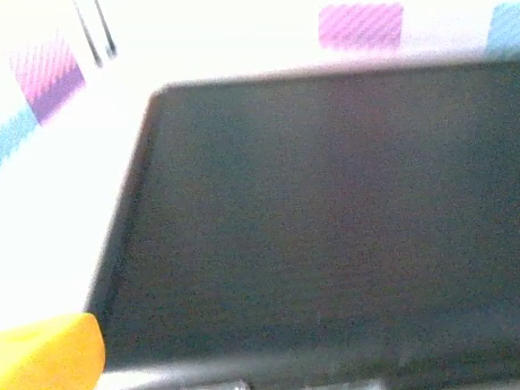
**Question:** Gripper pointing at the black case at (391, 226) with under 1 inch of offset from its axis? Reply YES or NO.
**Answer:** NO

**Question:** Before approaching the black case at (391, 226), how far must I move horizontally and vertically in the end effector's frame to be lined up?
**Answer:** right by 3.1 centimetres and down by 3.6 centimetres

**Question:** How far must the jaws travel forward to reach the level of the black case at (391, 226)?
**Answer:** 9.9 centimetres

